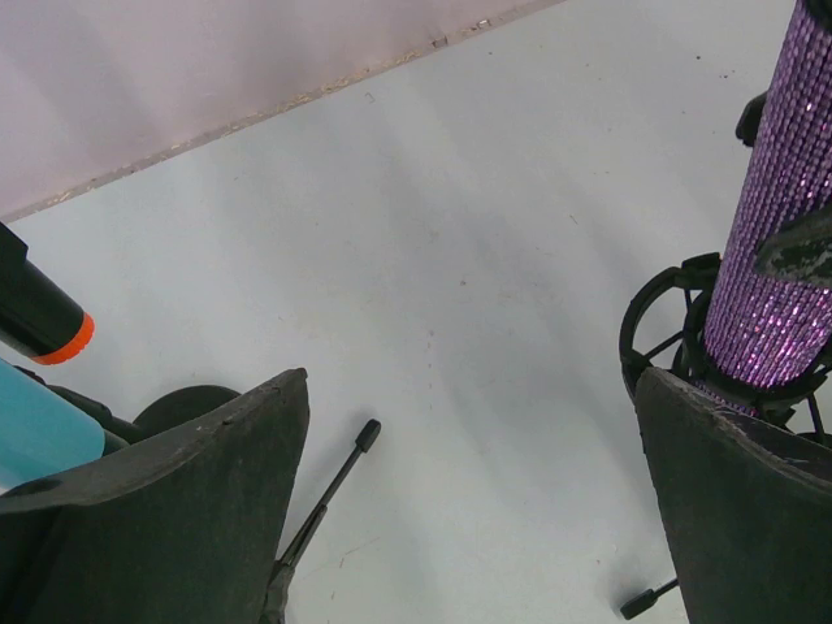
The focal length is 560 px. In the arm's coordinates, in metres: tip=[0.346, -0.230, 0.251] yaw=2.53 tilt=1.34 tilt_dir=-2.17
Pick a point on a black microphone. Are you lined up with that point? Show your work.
Black microphone: at (17, 308)
Going straight down, the gripper lands at: (504, 510)
Offset right in the picture ≈ -0.208 m
Offset up in the picture ≈ 0.064 m
Picture right, in the arm's axes = (cos(yaw), sin(yaw)) = (cos(2.53), sin(2.53)) = (-0.819, 0.574)
Picture up, in the arm's axes = (-sin(yaw), cos(yaw)) = (-0.574, -0.819)
Move = offset right × picture right + offset up × picture up = -0.208 × (-0.819, 0.574) + 0.064 × (-0.574, -0.819) = (0.134, -0.172) m
Target = tip + move = (0.346, -0.230) + (0.134, -0.172) = (0.480, -0.402) m
Distance to move = √(0.134² + (-0.172)²) = 0.218 m
Lined up (within 0.02 m)? 0.218 ≥ 0.02, so no
